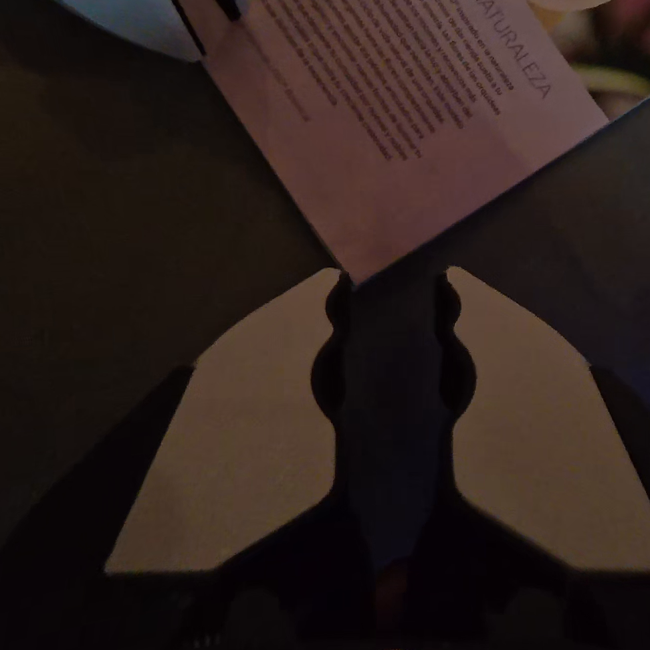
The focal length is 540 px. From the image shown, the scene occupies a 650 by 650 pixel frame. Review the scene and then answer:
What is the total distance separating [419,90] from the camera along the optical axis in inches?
5.92

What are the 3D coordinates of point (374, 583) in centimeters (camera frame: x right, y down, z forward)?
(1.5, 6.8, 14.2)

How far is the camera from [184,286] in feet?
0.488

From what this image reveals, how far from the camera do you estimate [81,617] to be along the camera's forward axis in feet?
0.207

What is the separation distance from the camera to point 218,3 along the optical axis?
0.149 meters

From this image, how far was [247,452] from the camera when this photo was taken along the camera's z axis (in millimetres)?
80

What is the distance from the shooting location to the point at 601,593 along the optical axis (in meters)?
0.057

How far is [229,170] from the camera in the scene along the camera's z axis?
0.150 metres

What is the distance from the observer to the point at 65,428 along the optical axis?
0.148 metres

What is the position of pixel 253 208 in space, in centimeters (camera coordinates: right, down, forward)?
(-1.7, -3.2, 15.0)

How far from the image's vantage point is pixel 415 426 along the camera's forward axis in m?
0.145

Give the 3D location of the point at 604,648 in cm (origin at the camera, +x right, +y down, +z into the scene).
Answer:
(3.0, 3.4, 5.3)
